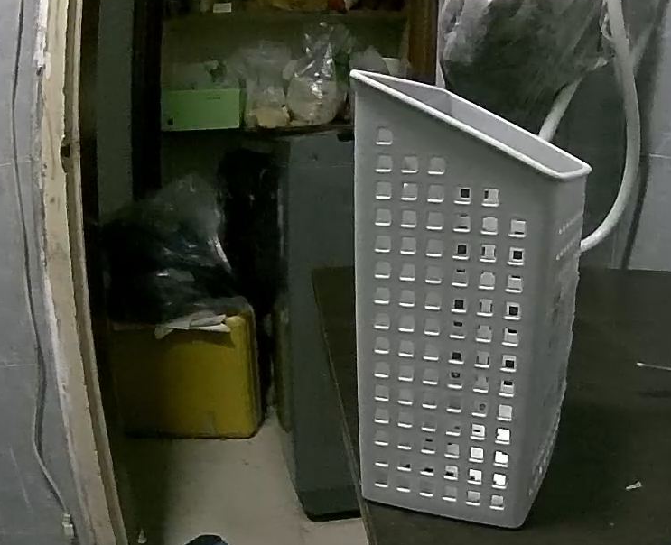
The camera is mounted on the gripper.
<question>How far off is the surface at (x=165, y=417) from whoever took this picture? Report lengths in m. Number only.</question>
<answer>1.85</answer>
<question>How far is the surface at (x=105, y=103) away from the surface at (x=347, y=29)? Report lengths in m. Number only.</question>
<answer>0.78</answer>
<question>what is distance of the surface at (x=227, y=466) to the camera
Report lengths in m. Number only.</question>
<answer>1.72</answer>
<question>Which one is deeper in the image, the surface at (x=501, y=343) or the surface at (x=105, y=103)?</question>
<answer>surface at (x=105, y=103)</answer>
<question>What's the camera depth reading for the surface at (x=347, y=29)? Report lengths in m. Number only.</question>
<answer>2.08</answer>
<question>Quick one: the surface at (x=185, y=137) or the surface at (x=505, y=213), which is farther out from the camera?</question>
<answer>surface at (x=185, y=137)</answer>
